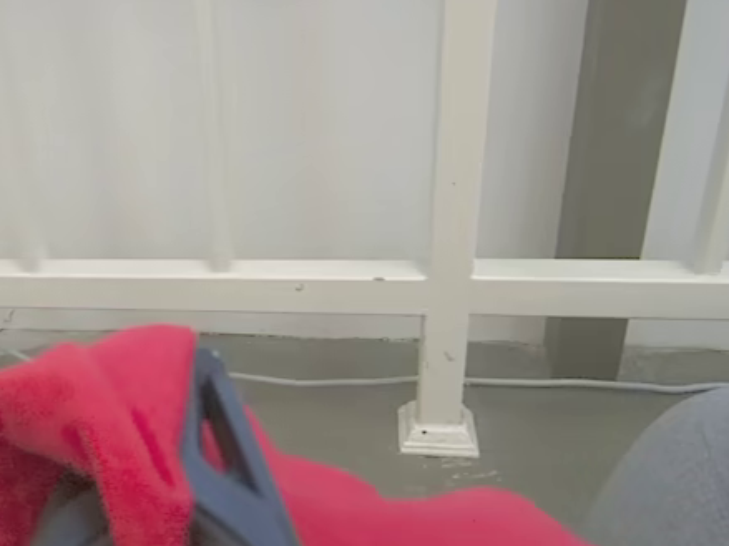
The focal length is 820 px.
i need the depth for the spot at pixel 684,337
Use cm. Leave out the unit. 101.5
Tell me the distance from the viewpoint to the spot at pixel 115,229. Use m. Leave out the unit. 1.012
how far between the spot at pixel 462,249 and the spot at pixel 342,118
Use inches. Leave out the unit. 11.0
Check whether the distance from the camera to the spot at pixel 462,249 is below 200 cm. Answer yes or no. Yes
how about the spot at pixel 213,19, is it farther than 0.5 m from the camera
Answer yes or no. Yes
